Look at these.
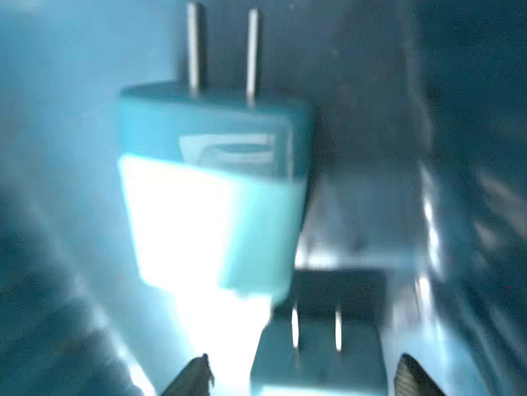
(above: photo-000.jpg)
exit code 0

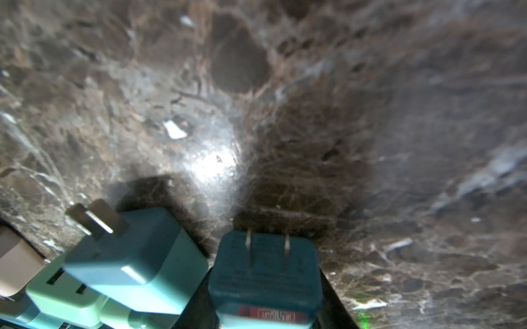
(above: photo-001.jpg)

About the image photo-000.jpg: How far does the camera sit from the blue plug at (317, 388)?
84 mm
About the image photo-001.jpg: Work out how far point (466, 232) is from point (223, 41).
103 mm
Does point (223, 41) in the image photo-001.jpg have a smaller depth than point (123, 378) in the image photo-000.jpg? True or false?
true
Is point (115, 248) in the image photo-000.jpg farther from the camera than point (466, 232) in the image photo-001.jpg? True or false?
true
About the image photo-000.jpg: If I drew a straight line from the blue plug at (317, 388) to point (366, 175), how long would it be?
61 mm
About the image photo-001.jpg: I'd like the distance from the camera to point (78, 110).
64 mm
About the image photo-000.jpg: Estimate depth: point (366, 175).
88 mm
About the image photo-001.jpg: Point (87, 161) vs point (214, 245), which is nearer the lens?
point (87, 161)
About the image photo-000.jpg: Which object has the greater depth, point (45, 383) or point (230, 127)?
point (45, 383)
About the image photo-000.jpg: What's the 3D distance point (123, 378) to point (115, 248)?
62 mm
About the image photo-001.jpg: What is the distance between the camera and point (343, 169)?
61 mm
